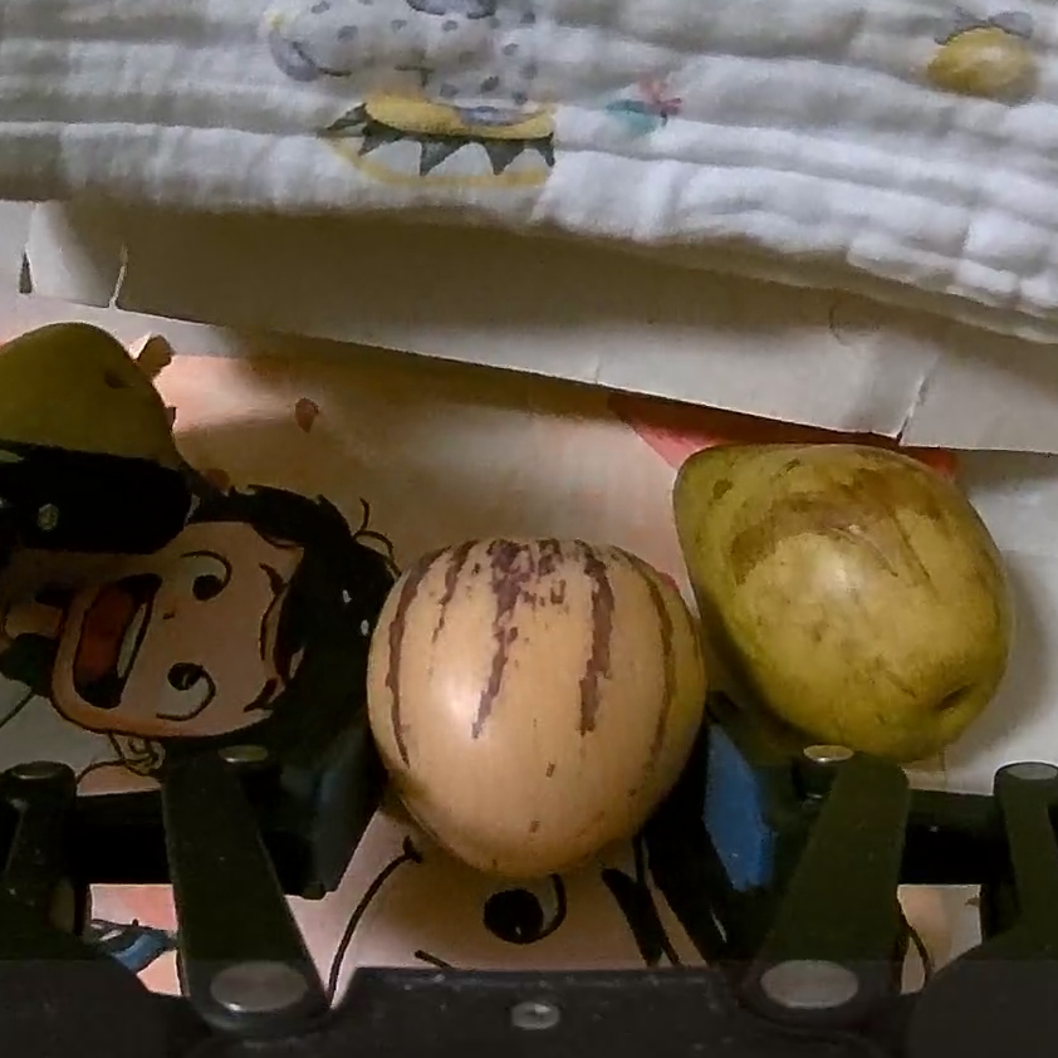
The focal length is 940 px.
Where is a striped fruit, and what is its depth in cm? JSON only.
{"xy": [535, 686], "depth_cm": 11.3}
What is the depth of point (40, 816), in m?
0.077
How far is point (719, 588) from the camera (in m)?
0.157
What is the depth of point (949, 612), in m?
0.135
